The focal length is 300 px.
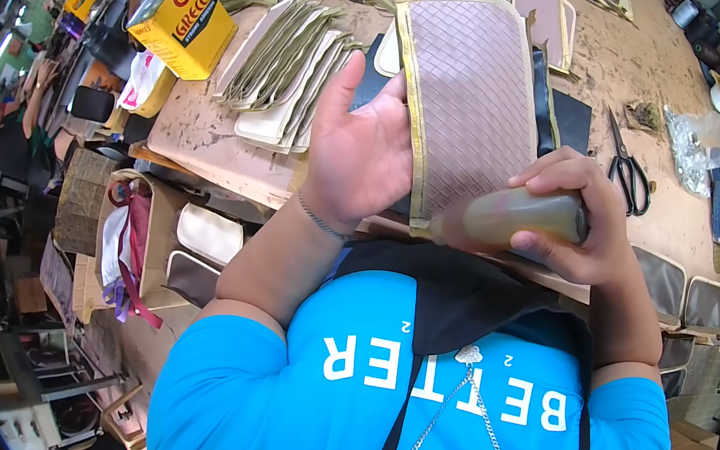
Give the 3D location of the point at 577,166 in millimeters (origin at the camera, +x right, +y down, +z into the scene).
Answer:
(134, -36, 145)

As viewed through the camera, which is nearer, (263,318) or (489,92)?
(489,92)

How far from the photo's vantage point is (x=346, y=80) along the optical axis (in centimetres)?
19.0

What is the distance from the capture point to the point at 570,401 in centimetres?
17.3

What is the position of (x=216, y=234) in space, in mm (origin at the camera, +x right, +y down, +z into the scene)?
(-362, 25, 681)

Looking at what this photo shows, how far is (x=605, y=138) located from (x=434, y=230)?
16.60 inches

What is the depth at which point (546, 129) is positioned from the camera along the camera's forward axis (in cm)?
37.1

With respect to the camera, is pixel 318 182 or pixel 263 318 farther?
pixel 263 318

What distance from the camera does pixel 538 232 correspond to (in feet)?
0.576

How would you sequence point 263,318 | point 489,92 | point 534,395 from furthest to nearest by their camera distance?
point 263,318 → point 489,92 → point 534,395

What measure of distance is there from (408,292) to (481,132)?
15.6 cm

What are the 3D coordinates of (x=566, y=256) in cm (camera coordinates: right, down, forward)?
(14.1, 2.3, 16.7)

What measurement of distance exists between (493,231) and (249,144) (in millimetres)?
434

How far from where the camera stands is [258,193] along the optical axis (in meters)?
0.494

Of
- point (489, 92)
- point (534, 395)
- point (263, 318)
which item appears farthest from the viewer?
point (263, 318)

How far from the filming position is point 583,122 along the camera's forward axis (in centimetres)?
36.9

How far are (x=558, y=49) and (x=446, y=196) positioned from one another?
436 mm

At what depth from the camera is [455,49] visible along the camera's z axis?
218 mm

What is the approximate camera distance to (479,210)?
0.661 feet

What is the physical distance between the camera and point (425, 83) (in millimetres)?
223

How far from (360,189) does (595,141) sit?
444 millimetres

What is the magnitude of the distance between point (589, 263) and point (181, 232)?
83.8 centimetres
